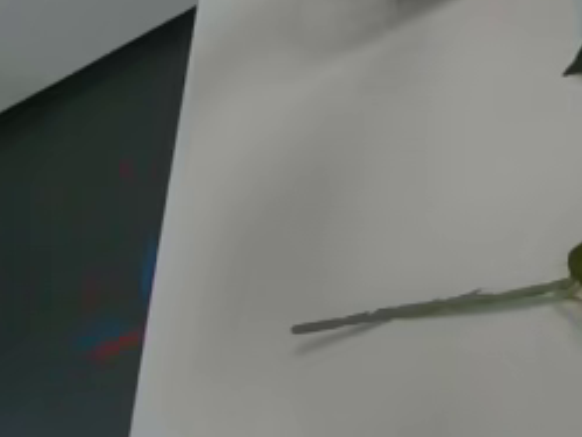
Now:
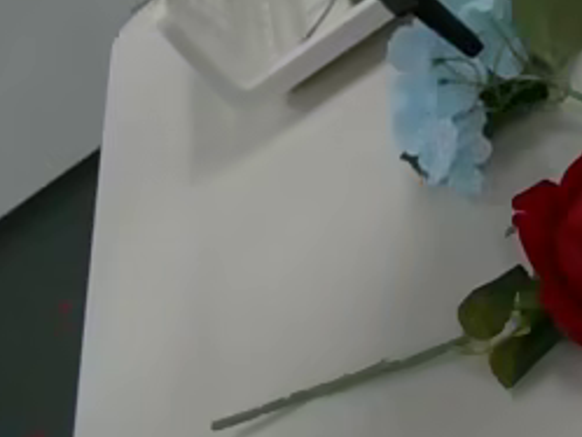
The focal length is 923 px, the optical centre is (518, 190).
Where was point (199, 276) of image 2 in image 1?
[289, 171]
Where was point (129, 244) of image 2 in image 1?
[218, 126]
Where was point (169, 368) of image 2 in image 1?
[251, 259]
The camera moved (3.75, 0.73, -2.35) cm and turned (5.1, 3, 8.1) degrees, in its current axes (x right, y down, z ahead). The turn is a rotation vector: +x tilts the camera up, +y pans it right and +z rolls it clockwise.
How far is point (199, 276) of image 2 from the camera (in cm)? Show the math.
In image 1: (289, 171)
Lens distortion: small
Without the rotation = (289, 171) rotated by (-5.1, -3, -8.1) degrees = (242, 290)
Disparity in x = 242 - 199 = 43 px
Pixels from centre = 242 - 518 = -276 px
Depth = (focal length * move right - pixels from centre * move ahead) / disparity = (923 * 3.75 - (-276) * (-2.35)) / 43 = (3461.25 - 648.6) / 43 = 2812.65 / 43 = 65.4 cm
